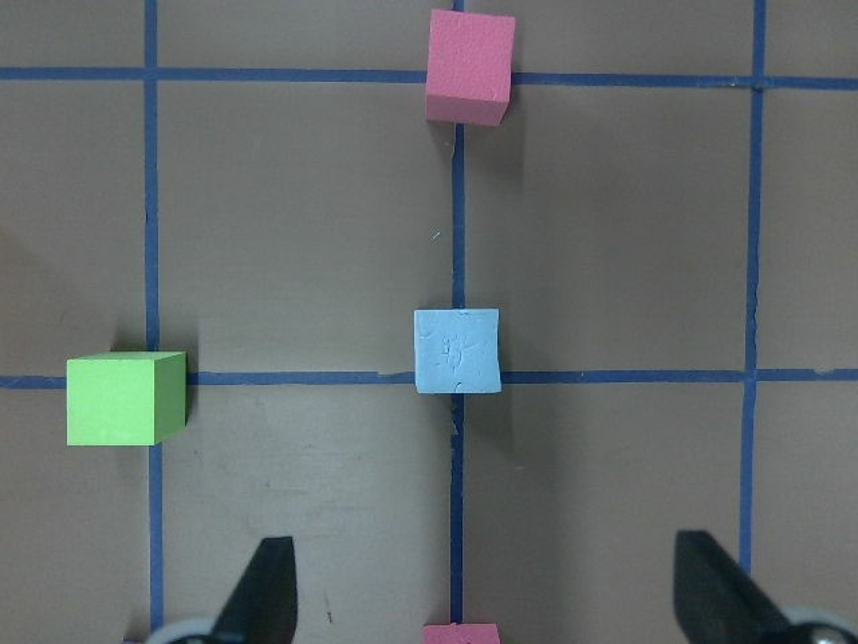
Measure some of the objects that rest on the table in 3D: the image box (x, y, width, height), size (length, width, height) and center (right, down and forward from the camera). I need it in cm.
1. green cube: [67, 352, 119, 93], [6.3, 6.3, 6.5], [-21.8, 5.3, 46.2] cm
2. pink cube: [426, 9, 89, 117], [6.5, 5.9, 5.8], [2.8, -18.4, 46.6] cm

